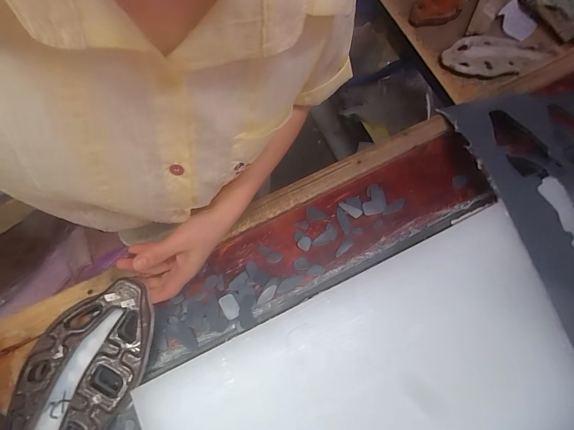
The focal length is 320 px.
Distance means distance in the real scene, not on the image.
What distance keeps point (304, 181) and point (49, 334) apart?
355mm

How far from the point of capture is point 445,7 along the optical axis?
84.3 centimetres

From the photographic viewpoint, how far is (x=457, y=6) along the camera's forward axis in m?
0.840

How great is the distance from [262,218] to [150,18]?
0.279 m

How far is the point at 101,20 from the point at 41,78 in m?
0.058

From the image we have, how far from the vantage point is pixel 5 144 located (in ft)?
0.596

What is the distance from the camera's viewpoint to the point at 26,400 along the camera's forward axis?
1.036ft

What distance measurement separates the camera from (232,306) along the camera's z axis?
399mm

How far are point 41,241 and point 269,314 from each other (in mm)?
1054

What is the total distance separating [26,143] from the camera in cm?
18.8

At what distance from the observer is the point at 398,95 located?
1.203 meters

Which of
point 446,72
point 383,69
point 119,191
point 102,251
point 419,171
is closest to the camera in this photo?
point 119,191

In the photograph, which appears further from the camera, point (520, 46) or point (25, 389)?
point (520, 46)

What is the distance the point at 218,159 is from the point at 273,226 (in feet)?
0.590

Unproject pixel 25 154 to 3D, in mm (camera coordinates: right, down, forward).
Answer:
(-163, -38, 192)

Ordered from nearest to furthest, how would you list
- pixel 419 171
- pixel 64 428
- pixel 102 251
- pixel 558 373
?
pixel 64 428 → pixel 558 373 → pixel 419 171 → pixel 102 251

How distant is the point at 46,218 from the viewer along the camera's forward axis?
1075mm

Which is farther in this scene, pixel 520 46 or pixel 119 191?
pixel 520 46

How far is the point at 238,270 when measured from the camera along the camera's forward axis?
0.420m

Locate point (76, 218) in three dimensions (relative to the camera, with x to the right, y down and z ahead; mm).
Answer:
(-208, 4, 304)

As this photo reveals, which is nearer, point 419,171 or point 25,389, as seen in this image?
point 25,389

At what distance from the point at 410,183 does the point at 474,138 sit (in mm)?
105

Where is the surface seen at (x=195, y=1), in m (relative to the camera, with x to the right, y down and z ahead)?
(-0.051, -0.119, 0.176)
